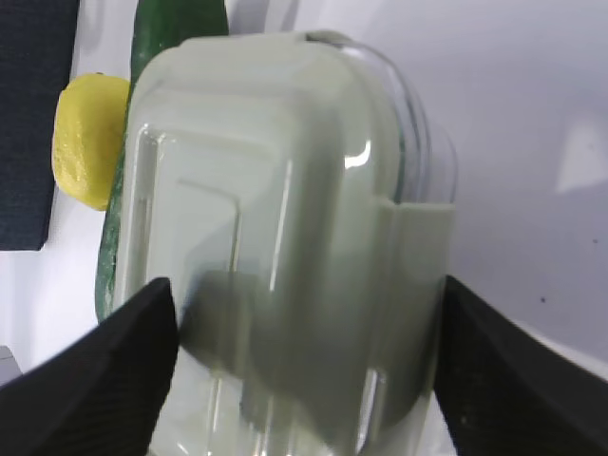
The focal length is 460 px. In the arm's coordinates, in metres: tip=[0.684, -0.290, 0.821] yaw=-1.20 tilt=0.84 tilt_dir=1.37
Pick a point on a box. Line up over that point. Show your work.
Box: at (285, 170)
Going straight down, the gripper lands at: (301, 308)
Error right in the picture ≈ 0.018 m, ignoring height (the point only appears left of the landing spot because of the viewpoint)
Error up in the picture ≈ 0.034 m
Picture right, in the arm's axes = (cos(yaw), sin(yaw)) = (cos(-1.20), sin(-1.20)) = (0.362, -0.932)
Picture up, in the arm's axes = (-sin(yaw), cos(yaw)) = (0.932, 0.362)
Move = error right · picture right + error up · picture up = 0.018 · (0.362, -0.932) + 0.034 · (0.932, 0.362) = (0.038, -0.004) m
Goal = tip + move = (0.684, -0.290) + (0.038, -0.004) = (0.722, -0.294) m
Distance to move = √(0.038² + (-0.004)²) = 0.038 m
Lined up to begin with (within 0.02 m)? 0.038 ≥ 0.02, so no
